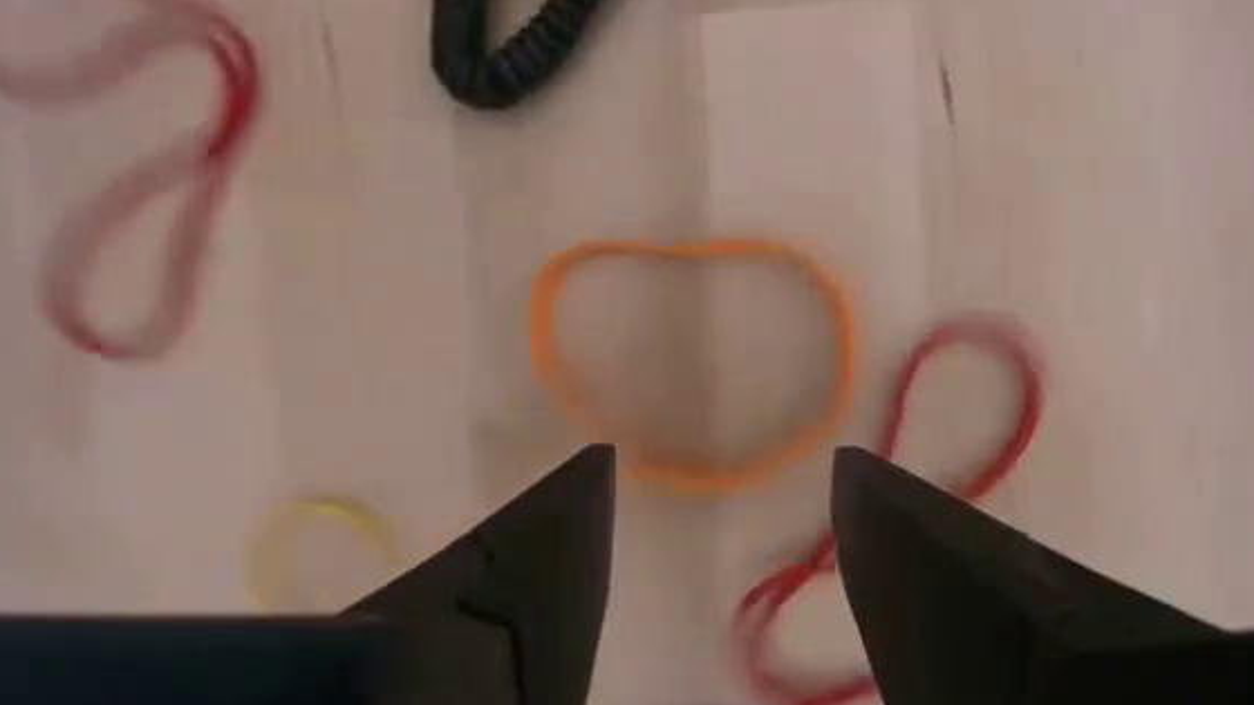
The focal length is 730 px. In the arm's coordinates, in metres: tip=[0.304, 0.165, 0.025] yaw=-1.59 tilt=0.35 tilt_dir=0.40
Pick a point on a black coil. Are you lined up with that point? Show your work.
Black coil: at (498, 77)
Where the gripper would land: (747, 436)
Offset right in the picture: about -0.048 m
Offset up in the picture: about 0.071 m
Picture right, in the arm's axes = (cos(yaw), sin(yaw)) = (cos(-1.59), sin(-1.59)) = (-0.019, -1.000)
Picture up, in the arm's axes = (-sin(yaw), cos(yaw)) = (1.000, -0.019)
Move = offset right * picture right + offset up * picture up = -0.048 * (-0.019, -1.000) + 0.071 * (1.000, -0.019) = (0.072, 0.047) m
New position = tip + move = (0.304, 0.165) + (0.072, 0.047) = (0.376, 0.212) m
Length of the move = sqrt(0.072^2 + 0.047^2) = 0.086 m
Lined up (within 0.02 m)? 0.086 >= 0.02, so no
